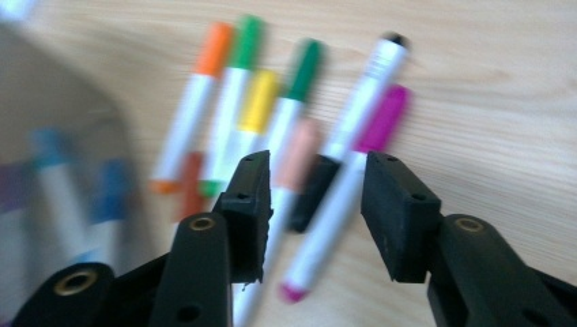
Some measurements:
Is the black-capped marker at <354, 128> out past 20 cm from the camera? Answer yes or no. No.
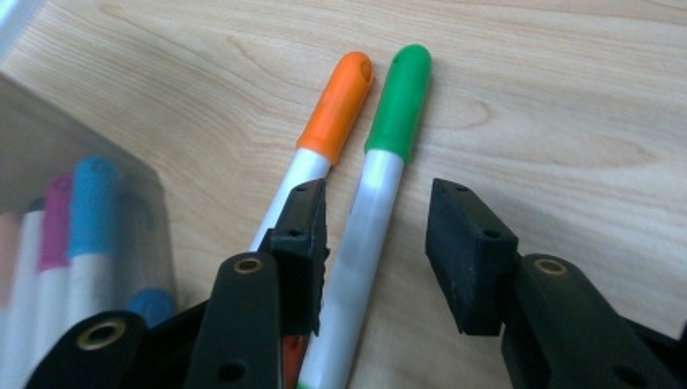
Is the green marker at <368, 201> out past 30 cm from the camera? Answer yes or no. No.
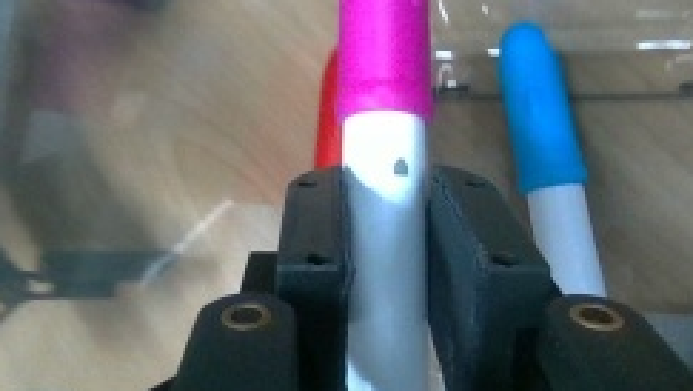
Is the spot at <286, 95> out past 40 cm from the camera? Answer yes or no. No.
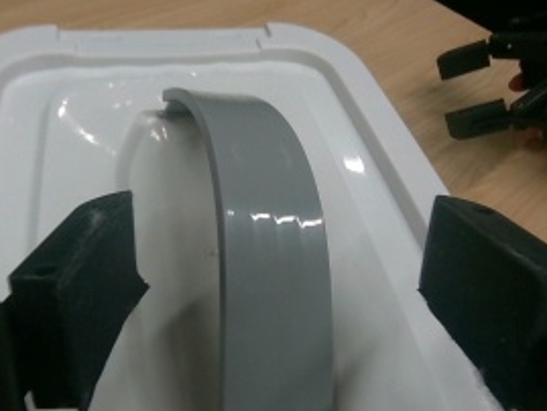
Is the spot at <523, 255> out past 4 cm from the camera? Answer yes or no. Yes.
